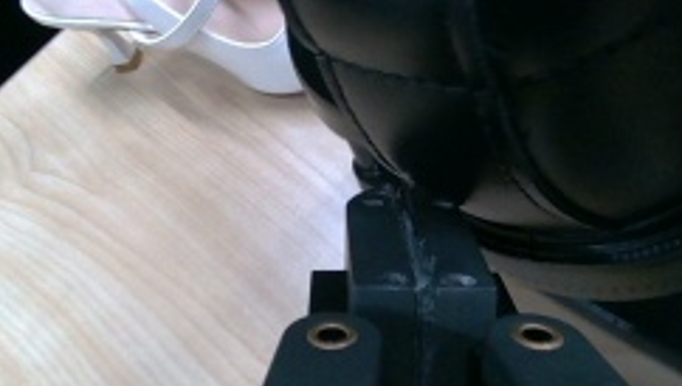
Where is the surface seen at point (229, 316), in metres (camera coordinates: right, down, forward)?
(-0.051, 0.057, 0.281)

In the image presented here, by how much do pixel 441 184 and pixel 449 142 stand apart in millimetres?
13

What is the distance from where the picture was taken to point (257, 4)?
36.0 centimetres

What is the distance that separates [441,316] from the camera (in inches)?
3.14

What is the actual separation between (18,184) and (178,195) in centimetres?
11.9

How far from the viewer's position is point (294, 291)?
0.906 feet

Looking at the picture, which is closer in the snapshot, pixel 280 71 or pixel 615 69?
pixel 615 69

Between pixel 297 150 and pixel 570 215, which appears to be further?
pixel 297 150

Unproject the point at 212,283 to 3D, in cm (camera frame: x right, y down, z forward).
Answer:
(-6.1, 4.3, 29.3)

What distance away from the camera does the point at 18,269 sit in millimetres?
337

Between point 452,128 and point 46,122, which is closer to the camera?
point 452,128

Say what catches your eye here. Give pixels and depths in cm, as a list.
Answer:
- black shoe (570, 49): 6.7 cm

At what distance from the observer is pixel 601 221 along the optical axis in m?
0.090

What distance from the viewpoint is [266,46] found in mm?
304

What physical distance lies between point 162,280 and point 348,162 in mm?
109

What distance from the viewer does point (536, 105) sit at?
0.239 ft

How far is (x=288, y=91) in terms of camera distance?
33.2 cm

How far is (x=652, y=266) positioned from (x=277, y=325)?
0.642 ft
